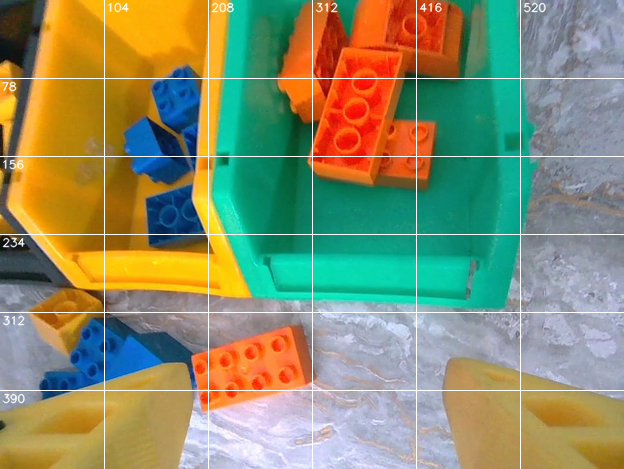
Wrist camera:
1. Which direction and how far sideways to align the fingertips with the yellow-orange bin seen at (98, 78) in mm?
left by 137 millimetres
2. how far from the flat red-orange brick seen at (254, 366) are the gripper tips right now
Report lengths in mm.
122 millimetres
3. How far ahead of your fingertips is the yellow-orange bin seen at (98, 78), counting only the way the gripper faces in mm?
189 millimetres
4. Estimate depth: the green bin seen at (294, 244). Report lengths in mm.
225 millimetres
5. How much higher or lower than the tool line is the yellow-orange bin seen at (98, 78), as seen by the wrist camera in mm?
up by 59 millimetres
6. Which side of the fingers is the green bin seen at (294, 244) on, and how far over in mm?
left by 12 millimetres
